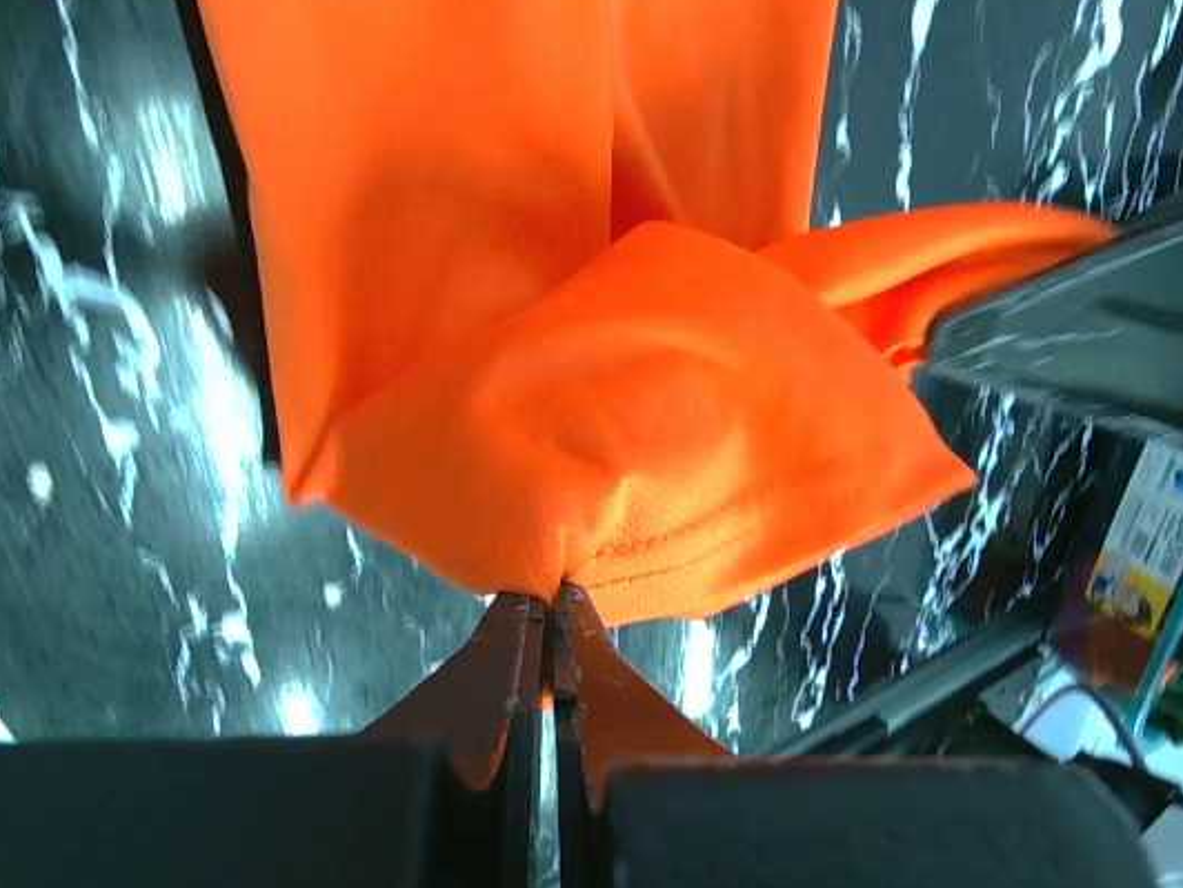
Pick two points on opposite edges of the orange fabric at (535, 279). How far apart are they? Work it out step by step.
True size ≈ 17.5 cm
Endpoints: (263, 279), (1006, 279)
Apparent size = 1006 - 263 = 743 px
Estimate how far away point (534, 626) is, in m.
0.122
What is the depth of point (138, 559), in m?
0.233
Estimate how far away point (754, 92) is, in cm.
26.8
